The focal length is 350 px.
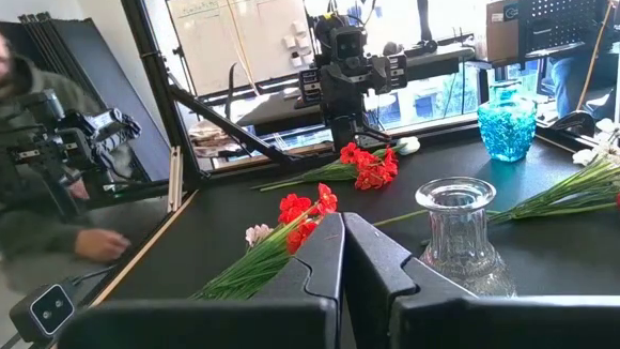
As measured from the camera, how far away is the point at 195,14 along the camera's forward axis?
3.22m

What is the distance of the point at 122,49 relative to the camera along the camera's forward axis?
3204mm

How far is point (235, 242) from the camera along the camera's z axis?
20.79 inches

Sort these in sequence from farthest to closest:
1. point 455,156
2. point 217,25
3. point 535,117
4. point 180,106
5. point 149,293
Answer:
point 217,25 > point 180,106 > point 455,156 > point 535,117 > point 149,293

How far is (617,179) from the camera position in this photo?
39.0 cm

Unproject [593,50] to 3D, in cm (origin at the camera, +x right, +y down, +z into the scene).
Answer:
(178.9, -77.9, 214.3)

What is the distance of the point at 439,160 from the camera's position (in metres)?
0.66

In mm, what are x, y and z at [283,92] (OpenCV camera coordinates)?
(-113, -354, 1501)

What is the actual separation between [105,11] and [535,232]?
374.1cm

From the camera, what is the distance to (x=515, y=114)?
1.766ft

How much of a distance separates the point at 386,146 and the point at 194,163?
43.7cm

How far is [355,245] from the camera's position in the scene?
84 mm

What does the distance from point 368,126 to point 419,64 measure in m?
0.47

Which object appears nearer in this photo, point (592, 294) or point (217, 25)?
point (592, 294)

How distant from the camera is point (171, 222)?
0.66 m

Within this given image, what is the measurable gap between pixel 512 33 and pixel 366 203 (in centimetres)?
219.8

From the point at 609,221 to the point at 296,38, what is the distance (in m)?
3.18

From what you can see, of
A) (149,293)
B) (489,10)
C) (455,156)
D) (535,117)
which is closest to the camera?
(149,293)

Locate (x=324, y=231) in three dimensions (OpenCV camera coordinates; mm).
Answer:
(4, 15, 90)

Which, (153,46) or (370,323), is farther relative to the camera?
(153,46)

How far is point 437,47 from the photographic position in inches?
48.49

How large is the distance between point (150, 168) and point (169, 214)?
2749mm

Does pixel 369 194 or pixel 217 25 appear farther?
pixel 217 25
